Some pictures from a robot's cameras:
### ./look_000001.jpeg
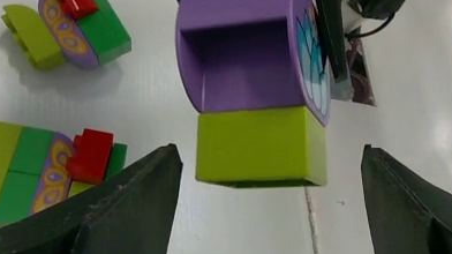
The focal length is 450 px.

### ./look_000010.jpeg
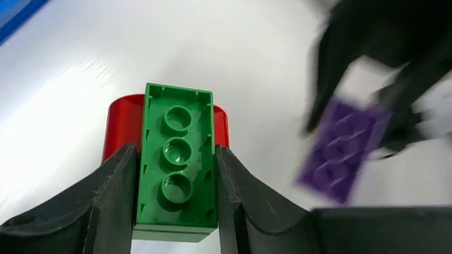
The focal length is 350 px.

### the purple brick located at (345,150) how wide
2.8 cm.

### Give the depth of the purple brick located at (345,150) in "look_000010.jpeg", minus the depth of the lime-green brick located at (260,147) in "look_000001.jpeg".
8.3 cm.

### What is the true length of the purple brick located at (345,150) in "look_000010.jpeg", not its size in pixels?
5.8 cm.

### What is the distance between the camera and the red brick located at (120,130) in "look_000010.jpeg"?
16.3 cm.

